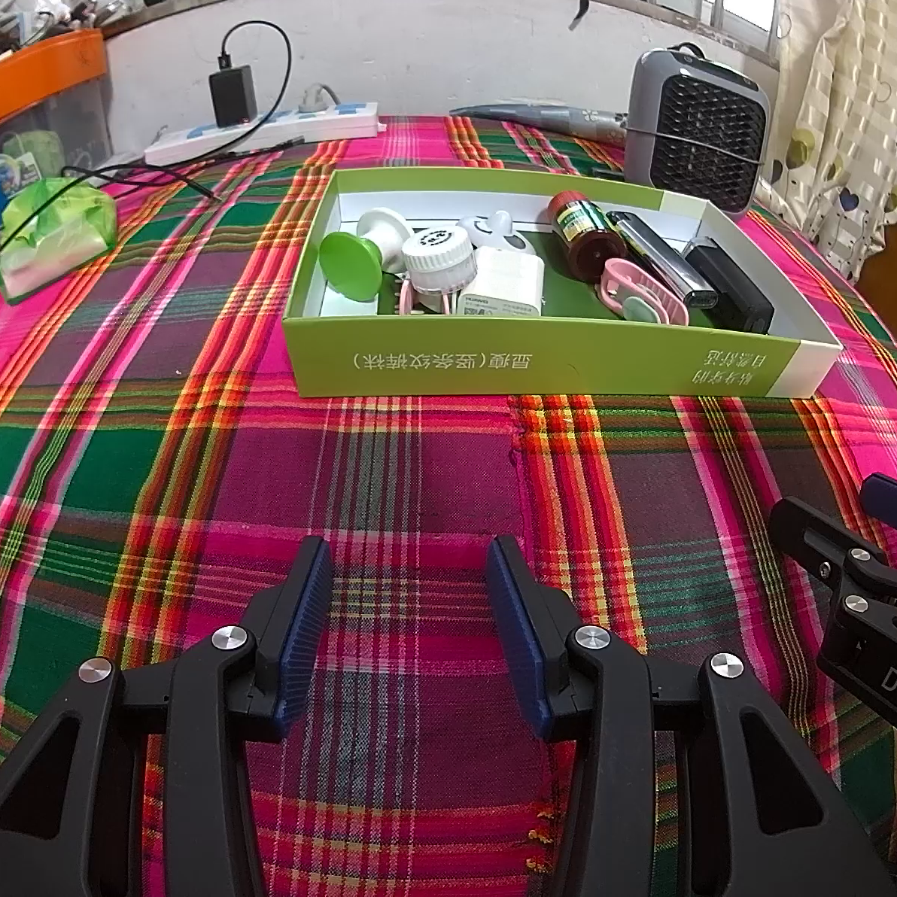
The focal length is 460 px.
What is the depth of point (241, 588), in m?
0.120
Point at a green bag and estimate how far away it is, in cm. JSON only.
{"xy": [58, 232], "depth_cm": 21.9}
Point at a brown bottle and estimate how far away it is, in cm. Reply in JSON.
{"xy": [585, 232], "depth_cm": 19.3}
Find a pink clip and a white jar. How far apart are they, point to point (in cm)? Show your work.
Pink clip: pixel (641, 292), depth ≈ 17.8 cm
White jar: pixel (439, 258), depth ≈ 16.1 cm
Gap in the image plane ≈ 9.1 cm
Depth gap = 17.8 - 16.1 = 1.7 cm
Distance = √(gap in the image plane² + depth gap²) = √(9.1² + 1.7²) = 9.3 cm
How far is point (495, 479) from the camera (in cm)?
14.2
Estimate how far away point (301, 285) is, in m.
0.159
